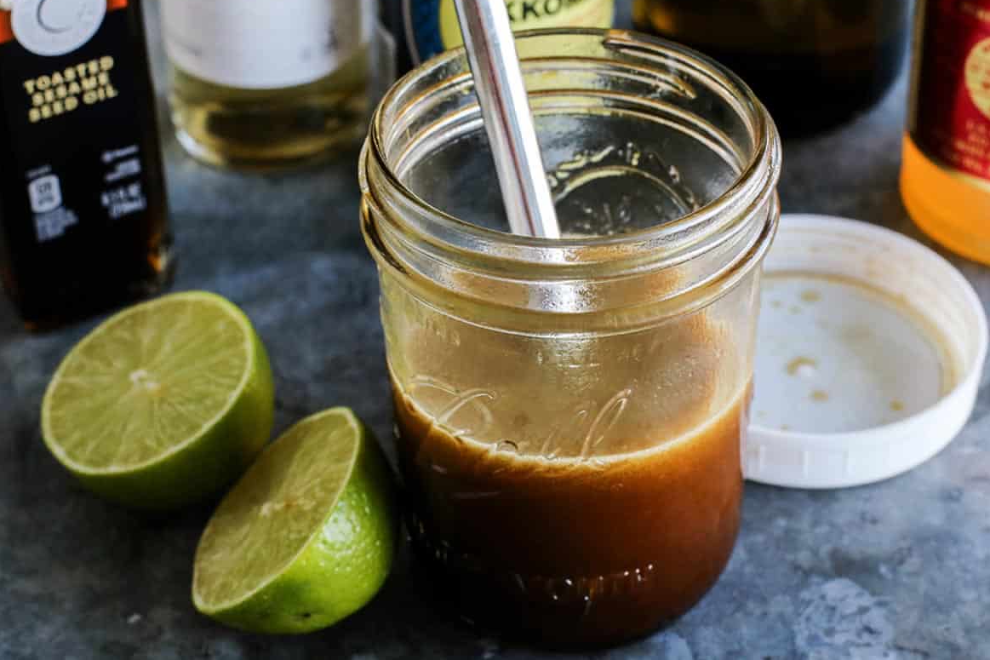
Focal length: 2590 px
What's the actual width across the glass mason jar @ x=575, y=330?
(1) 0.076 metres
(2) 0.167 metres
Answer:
1
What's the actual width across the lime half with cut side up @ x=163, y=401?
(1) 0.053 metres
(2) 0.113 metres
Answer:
1
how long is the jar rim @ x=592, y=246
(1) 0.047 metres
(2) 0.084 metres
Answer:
2
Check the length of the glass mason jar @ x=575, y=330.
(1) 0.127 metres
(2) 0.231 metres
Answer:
1
